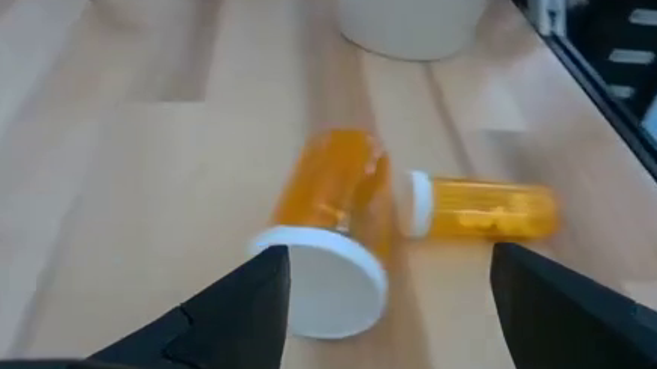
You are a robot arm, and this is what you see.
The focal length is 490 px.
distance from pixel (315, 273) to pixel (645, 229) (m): 0.166
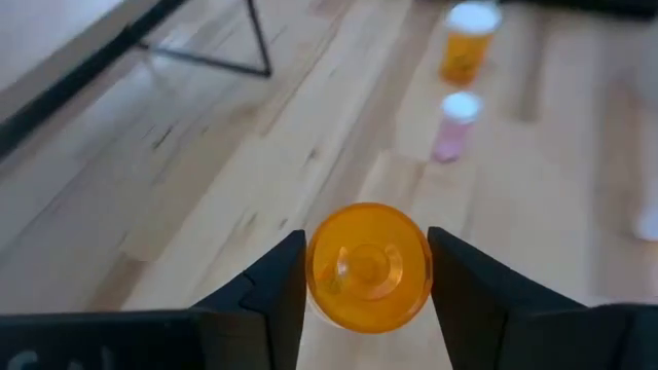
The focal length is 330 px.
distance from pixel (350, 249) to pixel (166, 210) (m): 0.242
